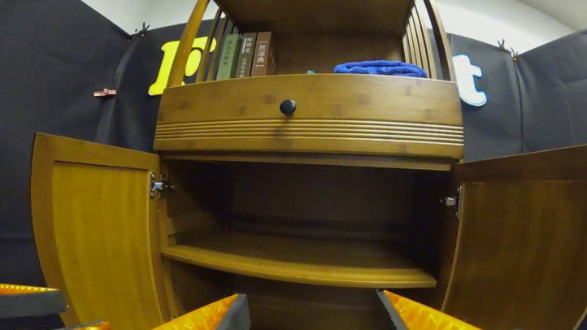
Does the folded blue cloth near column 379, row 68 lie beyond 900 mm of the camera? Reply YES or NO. NO
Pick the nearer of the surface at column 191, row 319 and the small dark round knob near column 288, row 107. surface at column 191, row 319
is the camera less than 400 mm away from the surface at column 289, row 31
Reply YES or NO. NO
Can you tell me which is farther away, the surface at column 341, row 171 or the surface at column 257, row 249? surface at column 341, row 171
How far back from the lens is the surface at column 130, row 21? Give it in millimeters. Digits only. 955
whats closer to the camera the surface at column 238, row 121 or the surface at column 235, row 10 surface at column 238, row 121
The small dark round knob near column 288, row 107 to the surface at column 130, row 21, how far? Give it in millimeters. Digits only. 1259
